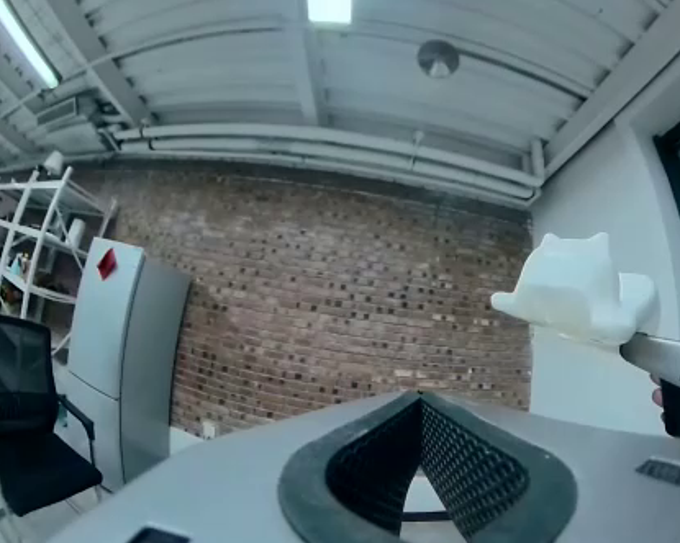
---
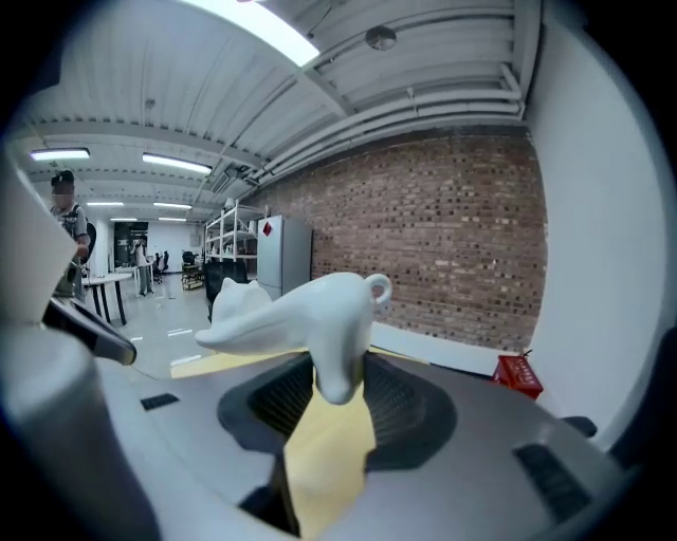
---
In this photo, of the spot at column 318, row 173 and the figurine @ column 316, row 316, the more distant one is the spot at column 318, row 173.
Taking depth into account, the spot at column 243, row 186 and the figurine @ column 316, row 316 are 4.06 m apart.
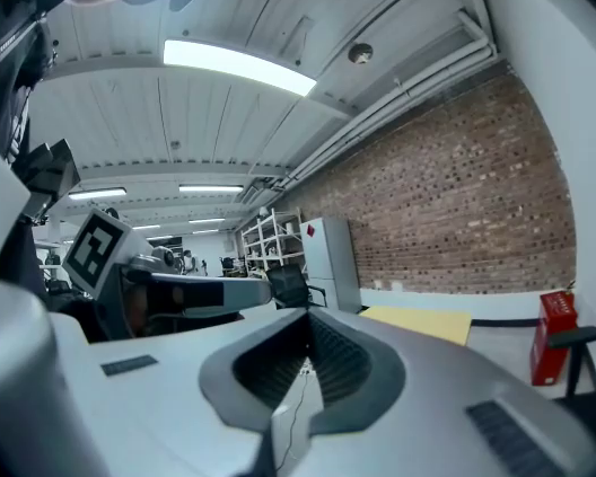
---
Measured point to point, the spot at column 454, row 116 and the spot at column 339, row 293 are 2.42 m apart.
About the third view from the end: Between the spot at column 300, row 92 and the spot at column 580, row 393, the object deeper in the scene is the spot at column 300, row 92.
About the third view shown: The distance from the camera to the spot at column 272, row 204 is 4.68 m.
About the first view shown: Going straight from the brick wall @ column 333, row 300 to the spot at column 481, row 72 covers 1.72 m.
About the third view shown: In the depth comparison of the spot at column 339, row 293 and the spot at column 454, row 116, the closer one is the spot at column 454, row 116.
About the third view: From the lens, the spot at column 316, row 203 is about 3.06 m away.
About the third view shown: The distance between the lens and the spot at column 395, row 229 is 1.86 m.
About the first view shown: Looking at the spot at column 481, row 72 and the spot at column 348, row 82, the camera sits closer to the spot at column 481, row 72.
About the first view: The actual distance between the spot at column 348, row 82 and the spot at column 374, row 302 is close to 1.51 m.
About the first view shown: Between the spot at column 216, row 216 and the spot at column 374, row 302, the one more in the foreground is the spot at column 374, row 302.
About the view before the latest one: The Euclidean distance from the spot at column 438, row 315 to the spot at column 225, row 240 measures 4.02 m.
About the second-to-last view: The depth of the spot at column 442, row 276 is 1.30 m.
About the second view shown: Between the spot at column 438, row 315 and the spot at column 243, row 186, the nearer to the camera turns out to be the spot at column 438, row 315.
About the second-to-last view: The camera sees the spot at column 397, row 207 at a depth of 1.49 m.
